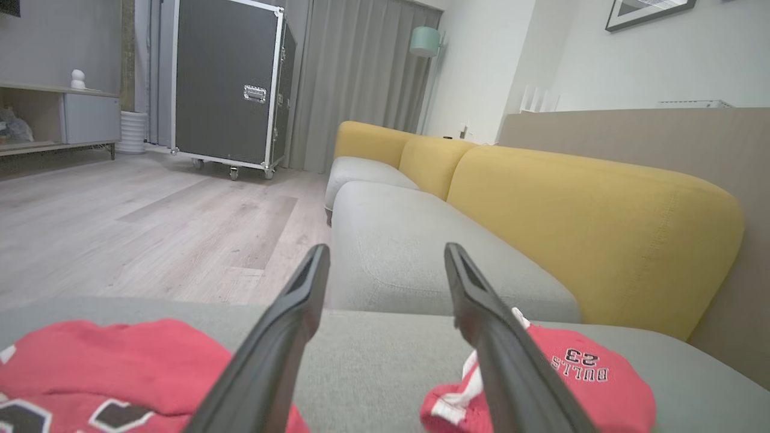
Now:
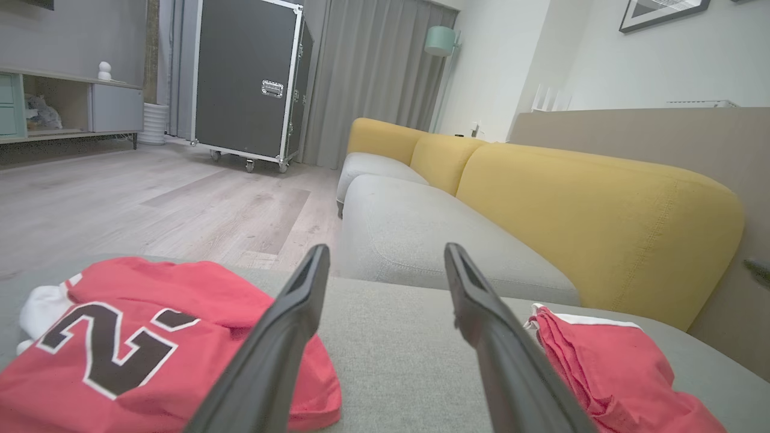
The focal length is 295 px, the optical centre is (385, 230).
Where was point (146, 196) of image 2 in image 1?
[123, 211]
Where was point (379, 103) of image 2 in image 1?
[366, 105]
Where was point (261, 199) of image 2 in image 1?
[246, 209]
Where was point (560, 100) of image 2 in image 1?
[548, 100]
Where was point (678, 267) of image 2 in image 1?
[680, 275]
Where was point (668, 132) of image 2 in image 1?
[660, 133]
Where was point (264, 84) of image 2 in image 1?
[247, 89]
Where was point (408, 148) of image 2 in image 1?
[396, 151]
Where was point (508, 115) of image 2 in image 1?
[496, 116]
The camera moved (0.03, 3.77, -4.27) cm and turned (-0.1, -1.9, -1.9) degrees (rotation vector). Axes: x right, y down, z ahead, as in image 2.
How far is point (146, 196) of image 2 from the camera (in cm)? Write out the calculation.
Same point in image 1: (123, 211)
Lens distortion: too large to triangulate
Depth ≈ 147.1 cm
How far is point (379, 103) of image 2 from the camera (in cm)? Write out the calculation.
Same point in image 1: (366, 105)
Lens distortion: small
Corrected for the turn = (366, 105) rotated by (0.1, 1.9, 1.9) degrees = (380, 104)
Disparity in x = 380 − 379 = 1 px, too small to triangulate
Depth ≈ 340.3 cm
